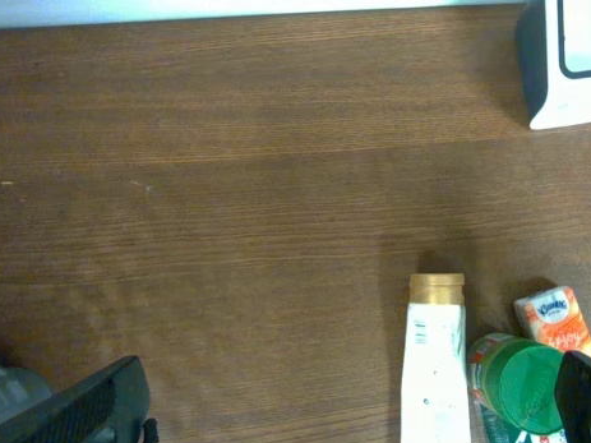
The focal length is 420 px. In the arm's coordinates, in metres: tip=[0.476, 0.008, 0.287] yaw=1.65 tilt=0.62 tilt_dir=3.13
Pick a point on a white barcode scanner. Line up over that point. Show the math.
White barcode scanner: at (576, 33)
Where the gripper would land: (332, 316)
Gap right in the image ≈ 0.205 m
Gap up in the image ≈ 0.247 m
Image right, in the arm's axes = (cos(yaw), sin(yaw)) = (cos(1.65), sin(1.65)) = (-0.079, 0.997)
Image up, in the arm's axes = (-sin(yaw), cos(yaw)) = (-0.997, -0.079)
Move = gap right × image right + gap up × image up = 0.205 × (-0.079, 0.997) + 0.247 × (-0.997, -0.079) = (-0.262, 0.185) m
Goal = tip + move = (0.476, 0.008) + (-0.262, 0.185) = (0.214, 0.193) m
Length of the move = √((-0.262)² + 0.185²) = 0.321 m
Lined up to begin with (within 0.02 m)? 0.321 ≥ 0.02, so no
